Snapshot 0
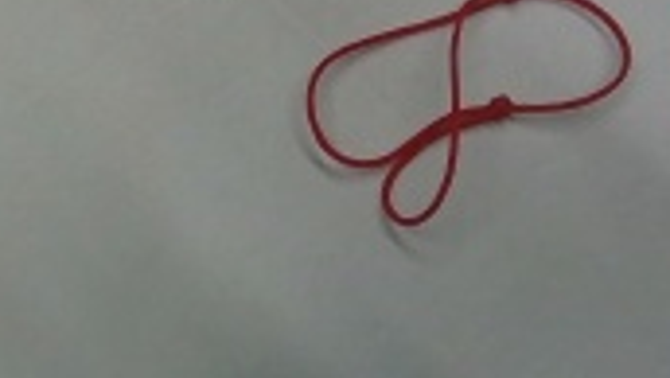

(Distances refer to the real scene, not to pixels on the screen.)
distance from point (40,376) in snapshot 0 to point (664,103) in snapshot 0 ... 5 inches
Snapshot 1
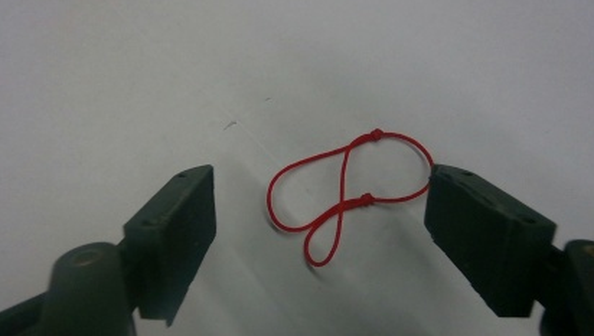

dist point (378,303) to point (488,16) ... 5 inches
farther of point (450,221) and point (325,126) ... Point (325,126)
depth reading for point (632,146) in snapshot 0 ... 6 inches
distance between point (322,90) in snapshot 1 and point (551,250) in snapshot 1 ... 4 inches
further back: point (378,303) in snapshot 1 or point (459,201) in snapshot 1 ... Point (378,303) in snapshot 1
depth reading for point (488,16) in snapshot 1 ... 5 inches
